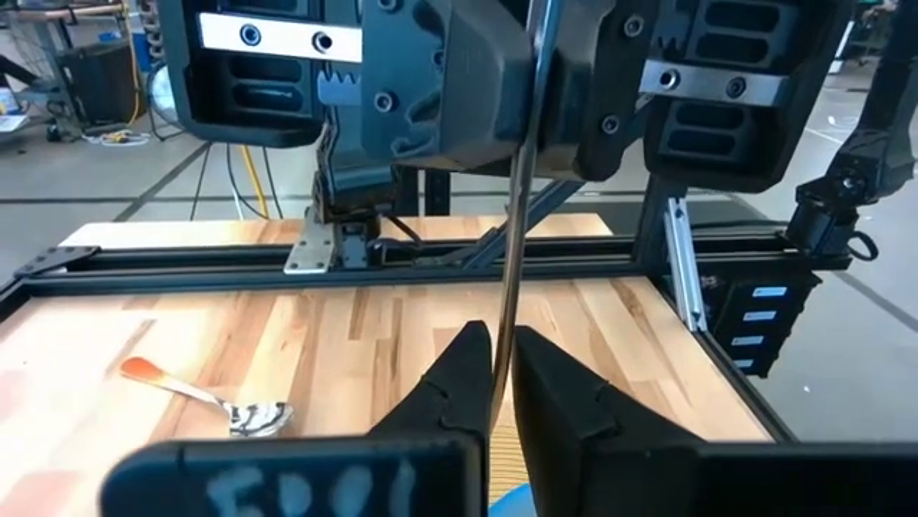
If the robot picked up the shiny rod at [521, 171] and set it down at the spoon at [260, 418], would the object move farther from the camera or closer to the camera?
Answer:
Farther
If the robot picked up the shiny rod at [521, 171], which horizontal direction would it need to carry it to reach the spoon at [260, 418]?
Answer:
Left
Should the gripper be moved down or up in the picture so that it moves toward the shiny rod at [521, 171]?
Answer:
Up
